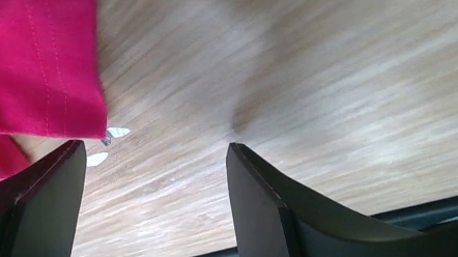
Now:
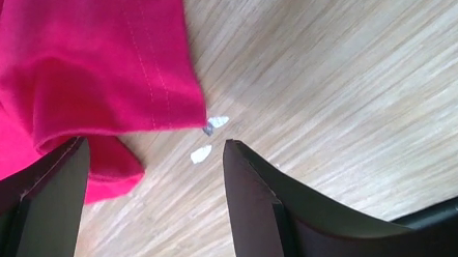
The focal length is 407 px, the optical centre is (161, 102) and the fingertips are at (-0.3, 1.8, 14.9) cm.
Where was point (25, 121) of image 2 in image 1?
out of view
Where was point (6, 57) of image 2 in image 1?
out of view
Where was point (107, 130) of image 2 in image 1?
out of view
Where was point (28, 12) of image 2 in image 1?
out of view
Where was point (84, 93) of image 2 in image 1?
out of view
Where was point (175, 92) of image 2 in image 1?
[74, 98]
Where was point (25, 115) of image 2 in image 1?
out of view
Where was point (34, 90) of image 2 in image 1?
out of view
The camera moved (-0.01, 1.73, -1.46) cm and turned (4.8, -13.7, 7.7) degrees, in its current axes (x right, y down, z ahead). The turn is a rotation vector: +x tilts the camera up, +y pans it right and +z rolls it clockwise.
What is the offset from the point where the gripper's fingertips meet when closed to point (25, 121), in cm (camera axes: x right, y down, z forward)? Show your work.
Match in image 1: out of view, so can't triangulate
Depth by eye ≈ 17.1 cm
Right of the camera = (x - centre x) × depth / focal length = (25 - 161) × 17.1 / 407 = -5.7 cm
Down from the camera = (y - centre y) × depth / focal length = (121 - 102) × 17.1 / 407 = 0.8 cm
Offset = (right, down, depth) - fingertips = (-5.7, 0.8, 17.1) - (-0.3, 1.8, 14.9) = (-5.4, -1.0, 2.2) cm
Between the fingers? no
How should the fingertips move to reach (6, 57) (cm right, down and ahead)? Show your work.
Match in image 1: out of view, so can't triangulate
Depth by eye ≈ 15.0 cm
Right of the camera = (x - centre x) × depth / focal length = (6 - 161) × 15.0 / 407 = -5.7 cm
Down from the camera = (y - centre y) × depth / focal length = (57 - 102) × 15.0 / 407 = -1.7 cm
Offset = (right, down, depth) - fingertips = (-5.7, -1.7, 15.0) - (-0.3, 1.8, 14.9) = (-5.4, -3.5, 0.1) cm
Between the fingers? no
